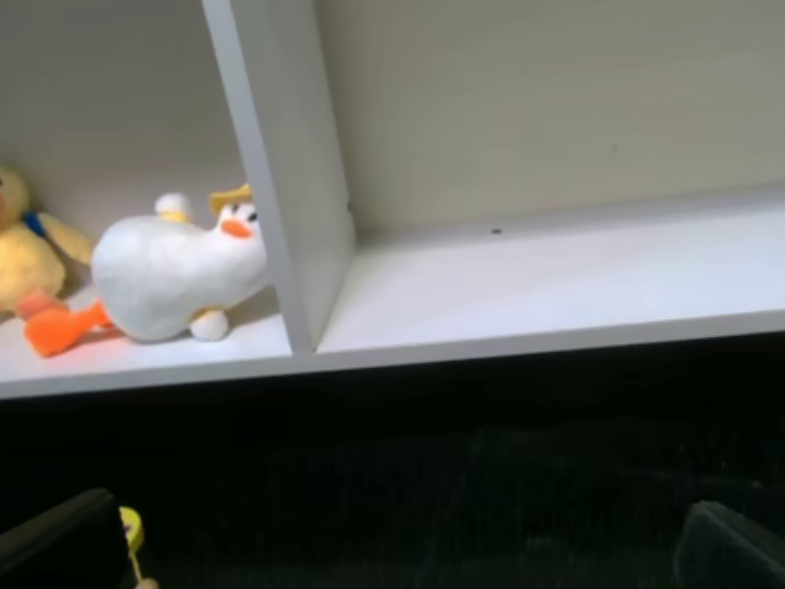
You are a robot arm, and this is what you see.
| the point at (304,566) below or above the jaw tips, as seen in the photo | below |
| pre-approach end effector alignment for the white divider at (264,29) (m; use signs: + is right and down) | [-0.072, -0.067] |
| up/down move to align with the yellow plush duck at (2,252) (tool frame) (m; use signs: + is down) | 0.076 |
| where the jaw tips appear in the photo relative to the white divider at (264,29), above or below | below |
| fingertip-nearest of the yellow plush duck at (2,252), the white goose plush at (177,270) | white goose plush |
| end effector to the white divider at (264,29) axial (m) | 0.247 |
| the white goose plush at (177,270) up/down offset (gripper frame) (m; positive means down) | 0.055 |
